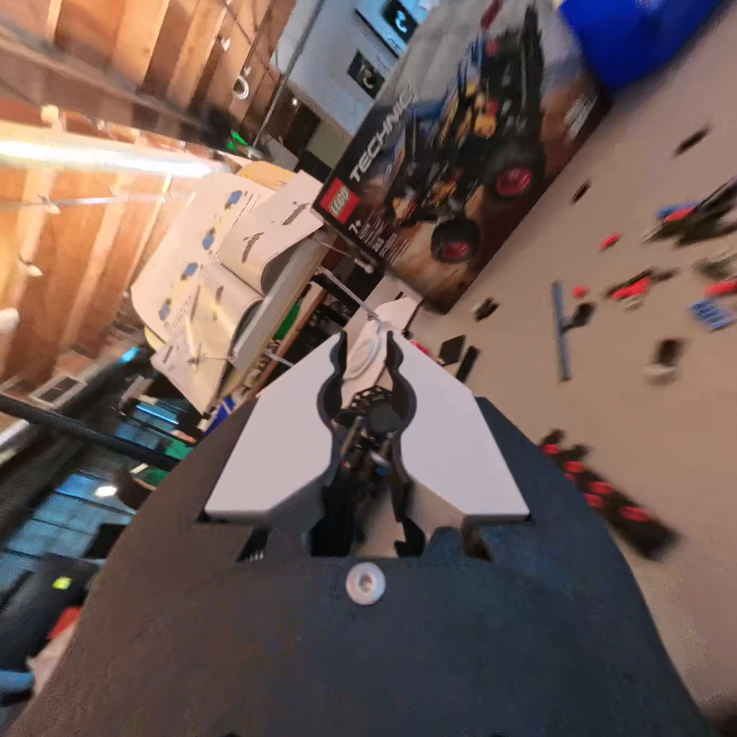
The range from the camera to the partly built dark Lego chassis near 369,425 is eleven inches.
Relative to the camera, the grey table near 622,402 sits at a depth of seven inches.
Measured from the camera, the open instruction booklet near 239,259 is sixteen inches away.
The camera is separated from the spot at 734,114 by eight inches.
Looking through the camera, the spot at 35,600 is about one hundred sixty-three inches away.
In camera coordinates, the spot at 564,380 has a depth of eight inches.
